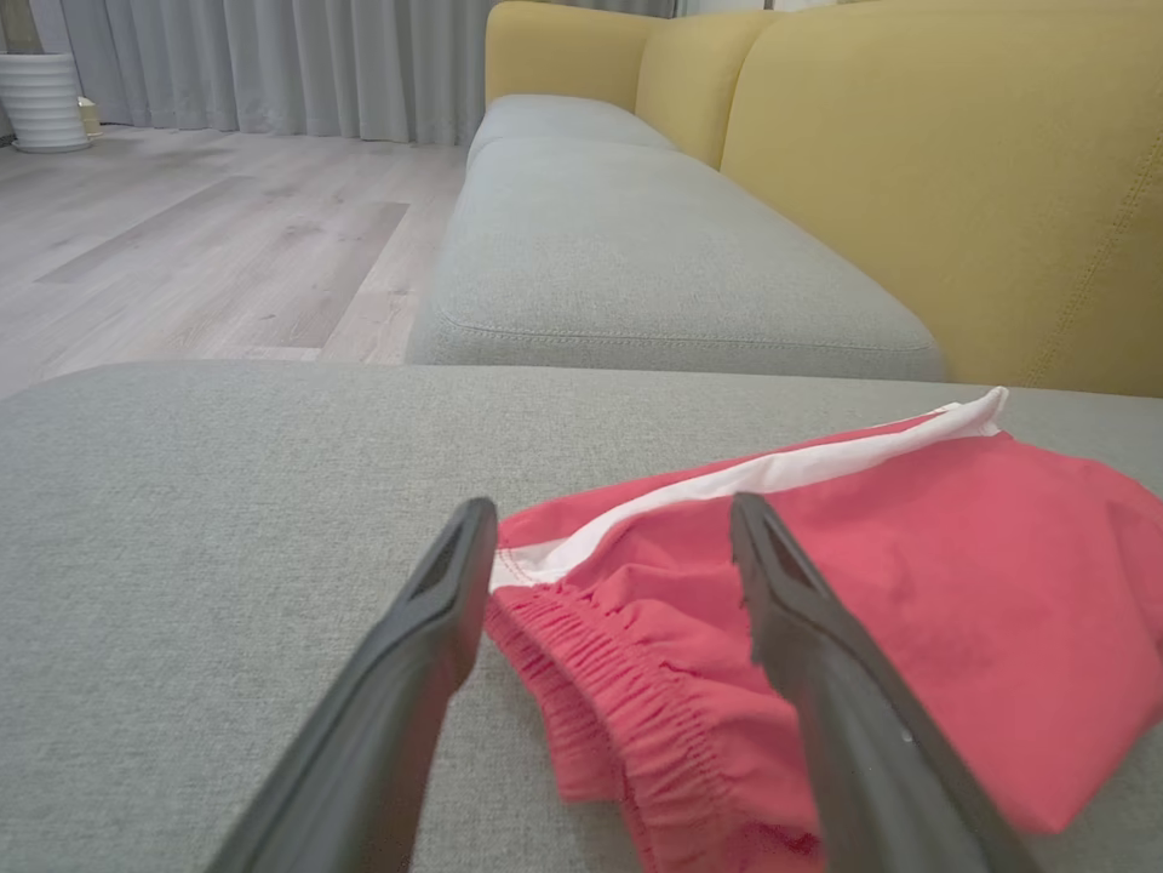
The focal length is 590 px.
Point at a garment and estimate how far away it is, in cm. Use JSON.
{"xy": [1015, 568], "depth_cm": 22.2}
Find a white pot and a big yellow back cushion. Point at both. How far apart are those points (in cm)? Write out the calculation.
White pot: pixel (35, 86), depth: about 226.3 cm
Big yellow back cushion: pixel (1086, 167), depth: about 51.6 cm
Difference across the image: about 303.7 cm
Depth difference = 226.3 - 51.6 = 174.7 cm
Distance = sqrt(difference across the image^2 + depth difference^2) = sqrt(303.7^2 + 174.7^2) = 350.4 cm
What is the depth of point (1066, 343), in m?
0.57
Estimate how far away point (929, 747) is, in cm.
6.1
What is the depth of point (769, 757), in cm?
12.7
